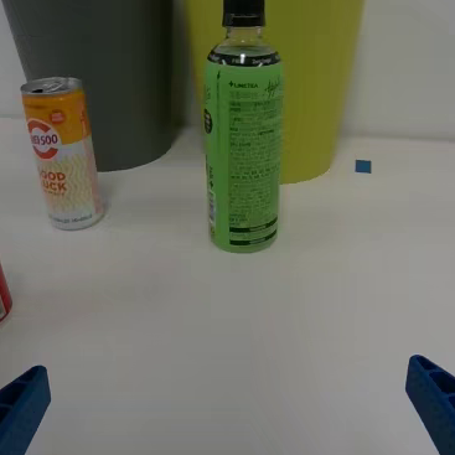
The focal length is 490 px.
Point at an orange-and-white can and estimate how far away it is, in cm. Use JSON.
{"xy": [61, 154], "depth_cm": 42.7}
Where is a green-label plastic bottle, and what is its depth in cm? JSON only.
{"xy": [242, 129], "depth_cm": 37.0}
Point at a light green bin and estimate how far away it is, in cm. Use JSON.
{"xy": [294, 46], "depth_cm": 46.0}
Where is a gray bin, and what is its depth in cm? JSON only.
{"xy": [89, 53], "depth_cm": 50.2}
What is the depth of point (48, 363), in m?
0.324
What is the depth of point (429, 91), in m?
0.637
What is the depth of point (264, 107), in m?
0.366
